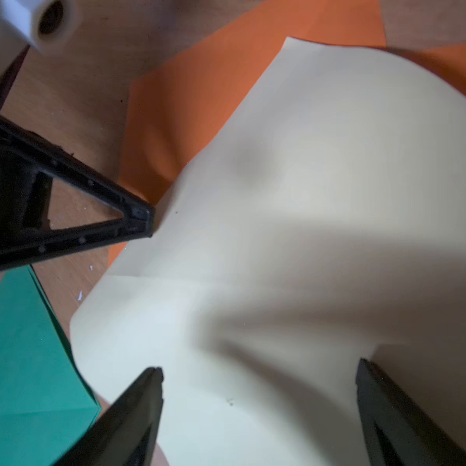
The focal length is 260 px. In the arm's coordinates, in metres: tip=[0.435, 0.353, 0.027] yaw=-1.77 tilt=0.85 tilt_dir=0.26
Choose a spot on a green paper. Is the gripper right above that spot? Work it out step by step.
Green paper: pixel (17, 406)
Where the gripper would land: (276, 369)
Error right in the picture ≈ -0.213 m
Error up in the picture ≈ -0.044 m
Picture right, in the arm's axes = (cos(yaw), sin(yaw)) = (cos(-1.77), sin(-1.77)) = (-0.198, -0.980)
Picture up, in the arm's axes = (-sin(yaw), cos(yaw)) = (0.980, -0.198)
Move = error right * picture right + error up * picture up = -0.213 * (-0.198, -0.980) + (-0.044) * (0.980, -0.198) = (-0.001, 0.217) m
New position = tip + move = (0.435, 0.353) + (-0.001, 0.217) = (0.434, 0.570) m
Distance to move = sqrt((-0.001)^2 + 0.217^2) = 0.217 m
Lined up (within 0.02 m)? 0.217 >= 0.02, so no
